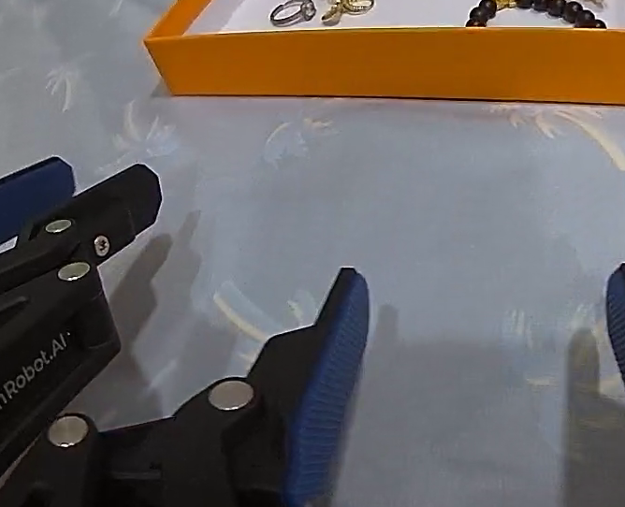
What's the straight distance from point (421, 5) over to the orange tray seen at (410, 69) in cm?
6.9 centimetres
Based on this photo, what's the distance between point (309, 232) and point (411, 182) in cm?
3.6 centimetres
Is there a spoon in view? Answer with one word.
No
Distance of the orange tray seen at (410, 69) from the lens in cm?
19.1 centimetres
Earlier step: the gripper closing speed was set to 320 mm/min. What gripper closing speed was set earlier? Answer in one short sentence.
The gripper closing speed was set to 320 mm/min.
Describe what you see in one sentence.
Black gripper parts with blue pads are over a pale patterned cloth, with an orange-sided tray holding a ring and a dark beaded item at the top.
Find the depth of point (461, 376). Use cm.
14.0 centimetres
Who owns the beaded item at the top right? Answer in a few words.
Can't tell from the photo.
